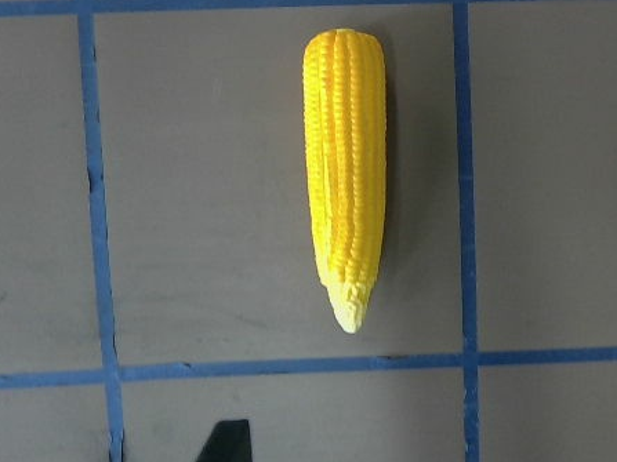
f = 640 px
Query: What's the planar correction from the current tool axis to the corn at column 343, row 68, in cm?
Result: The gripper should go 4.1 centimeters left and 11.3 centimeters up.
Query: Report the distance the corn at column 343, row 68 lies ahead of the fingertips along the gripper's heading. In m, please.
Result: 0.225 meters.
